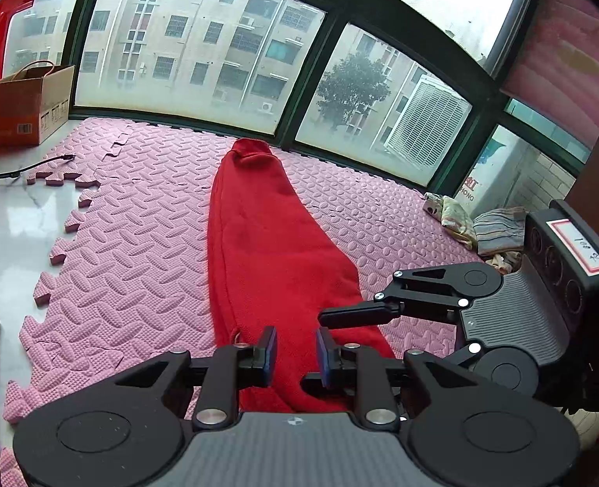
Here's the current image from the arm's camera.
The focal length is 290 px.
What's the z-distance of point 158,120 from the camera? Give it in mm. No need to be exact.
605 millimeters.
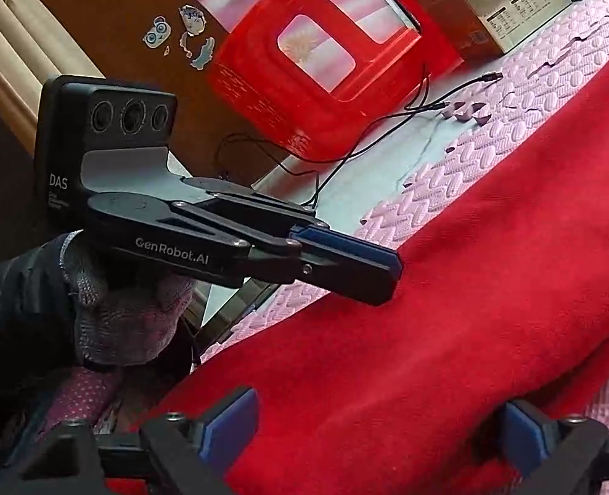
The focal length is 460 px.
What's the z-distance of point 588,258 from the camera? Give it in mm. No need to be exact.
146 millimeters.
